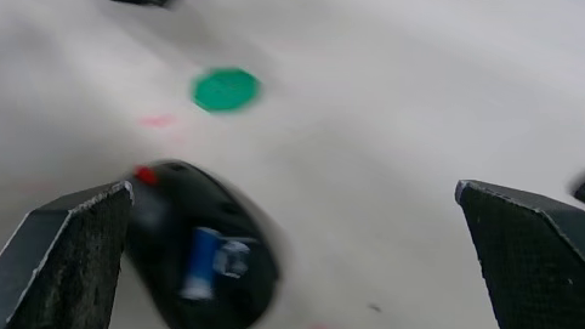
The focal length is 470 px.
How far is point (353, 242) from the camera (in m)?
0.23
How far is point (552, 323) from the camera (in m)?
0.07
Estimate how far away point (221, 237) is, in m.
0.21
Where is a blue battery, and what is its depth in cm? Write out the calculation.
Position in the image: (206, 240)
Opposite edges: (195, 300), (207, 228)
Size in pixels = sqrt((207 - 195)^2 + (300 - 228)^2) = 73 px
Physical size: about 3.2 cm
Depth = focal length * physical size / size in pixels = 470 * 3.2 / 73 = 20.6 cm
